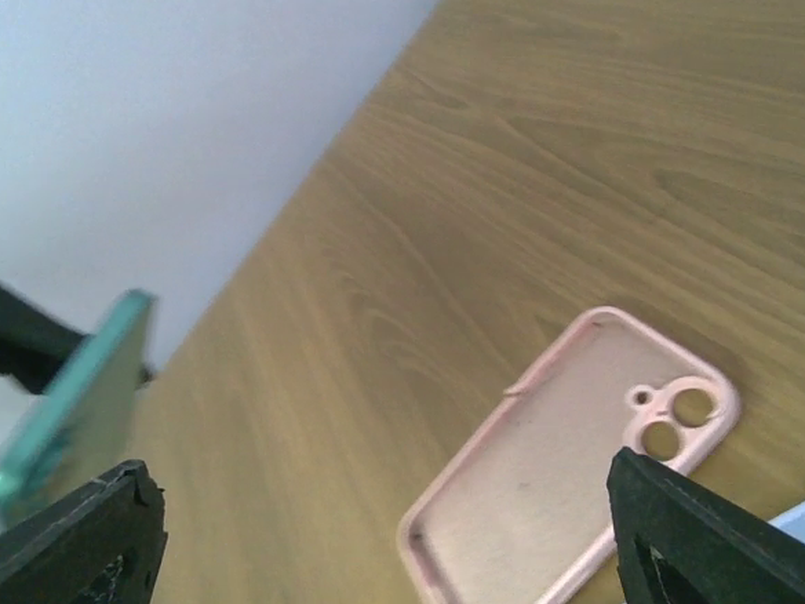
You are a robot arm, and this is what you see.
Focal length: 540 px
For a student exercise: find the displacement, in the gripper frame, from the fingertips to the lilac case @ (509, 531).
That's 2.1 inches to the right, 4.7 inches down and 3.7 inches forward.

